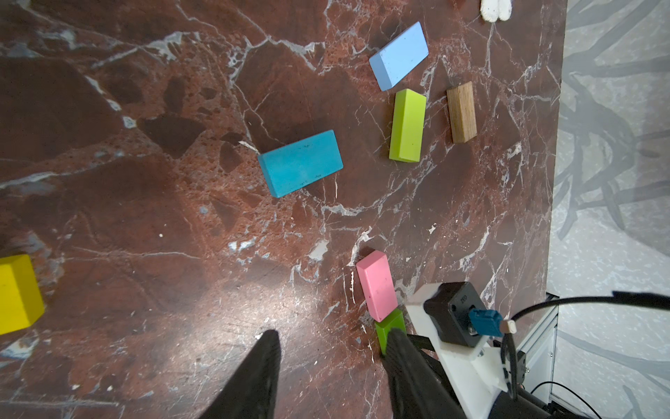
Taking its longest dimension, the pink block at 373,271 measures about 6.4 cm.
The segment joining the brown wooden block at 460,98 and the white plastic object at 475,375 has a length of 25.2 cm.
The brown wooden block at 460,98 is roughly 3.1 cm across.
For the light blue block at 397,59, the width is 3.1 cm.
